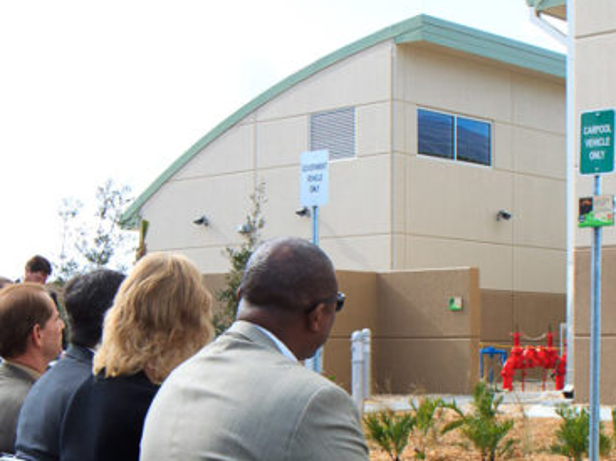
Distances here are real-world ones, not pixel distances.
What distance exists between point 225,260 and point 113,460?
25668mm

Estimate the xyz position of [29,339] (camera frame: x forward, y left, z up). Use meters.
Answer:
(5.16, 1.22, -0.48)

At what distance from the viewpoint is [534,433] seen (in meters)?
13.2

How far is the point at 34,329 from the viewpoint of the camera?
204 inches

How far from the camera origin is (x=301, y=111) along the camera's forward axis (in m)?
28.3

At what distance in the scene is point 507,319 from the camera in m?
28.4

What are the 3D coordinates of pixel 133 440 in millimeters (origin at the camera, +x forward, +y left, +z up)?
(3794, 561, -675)

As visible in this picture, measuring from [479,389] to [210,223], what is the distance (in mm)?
18586

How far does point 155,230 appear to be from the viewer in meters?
31.2

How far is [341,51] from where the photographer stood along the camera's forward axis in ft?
90.6

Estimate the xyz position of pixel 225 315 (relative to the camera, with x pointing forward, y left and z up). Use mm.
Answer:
(16678, 1153, -1204)

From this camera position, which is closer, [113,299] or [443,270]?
[113,299]

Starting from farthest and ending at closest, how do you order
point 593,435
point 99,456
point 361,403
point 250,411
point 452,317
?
1. point 452,317
2. point 361,403
3. point 593,435
4. point 99,456
5. point 250,411

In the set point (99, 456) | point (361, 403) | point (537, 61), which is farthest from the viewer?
point (537, 61)

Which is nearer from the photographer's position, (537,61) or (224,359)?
(224,359)

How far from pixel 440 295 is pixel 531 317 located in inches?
217

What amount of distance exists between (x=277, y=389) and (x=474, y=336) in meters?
21.5

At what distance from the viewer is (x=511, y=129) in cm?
2956

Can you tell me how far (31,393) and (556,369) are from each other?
68.5 ft

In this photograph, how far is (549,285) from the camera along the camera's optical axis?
30.6 metres

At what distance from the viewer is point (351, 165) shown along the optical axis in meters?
27.4

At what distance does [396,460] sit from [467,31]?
17.7 meters

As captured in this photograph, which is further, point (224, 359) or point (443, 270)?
point (443, 270)
